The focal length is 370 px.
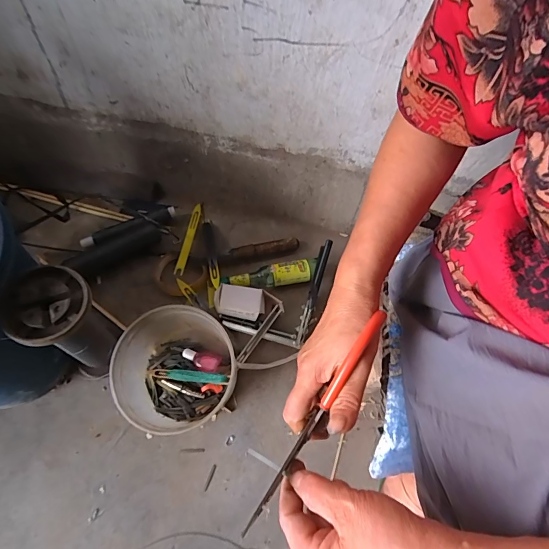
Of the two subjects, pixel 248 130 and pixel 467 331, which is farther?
pixel 248 130

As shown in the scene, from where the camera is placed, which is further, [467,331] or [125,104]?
[125,104]

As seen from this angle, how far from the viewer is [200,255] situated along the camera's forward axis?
0.67m

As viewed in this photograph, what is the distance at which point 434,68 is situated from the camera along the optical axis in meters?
0.25

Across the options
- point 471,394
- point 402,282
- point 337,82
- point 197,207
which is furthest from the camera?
point 197,207

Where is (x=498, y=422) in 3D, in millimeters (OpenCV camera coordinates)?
(167, 111, 275)

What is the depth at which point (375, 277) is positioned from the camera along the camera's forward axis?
1.039 feet

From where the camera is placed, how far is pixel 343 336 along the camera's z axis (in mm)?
300

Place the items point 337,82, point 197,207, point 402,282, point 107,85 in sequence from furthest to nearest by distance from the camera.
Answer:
1. point 197,207
2. point 107,85
3. point 337,82
4. point 402,282

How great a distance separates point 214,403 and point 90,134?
511 millimetres

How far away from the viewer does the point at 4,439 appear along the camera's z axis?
1.763ft

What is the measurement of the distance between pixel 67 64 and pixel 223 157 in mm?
270

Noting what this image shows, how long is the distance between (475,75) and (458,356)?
205 millimetres

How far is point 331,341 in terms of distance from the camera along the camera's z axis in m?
0.30

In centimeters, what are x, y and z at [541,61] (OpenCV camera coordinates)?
(12.9, -10.2, 17.7)

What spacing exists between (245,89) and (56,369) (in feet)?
1.65

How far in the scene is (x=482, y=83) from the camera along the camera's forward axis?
22.4 centimetres

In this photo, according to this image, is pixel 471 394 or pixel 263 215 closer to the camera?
pixel 471 394

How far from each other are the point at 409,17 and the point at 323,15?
0.10 m

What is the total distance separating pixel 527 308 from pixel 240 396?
0.43 m

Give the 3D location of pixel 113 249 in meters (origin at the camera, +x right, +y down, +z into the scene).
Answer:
(-0.282, -0.044, 0.644)

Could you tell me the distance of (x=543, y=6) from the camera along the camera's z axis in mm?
167

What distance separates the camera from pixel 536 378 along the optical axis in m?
0.26
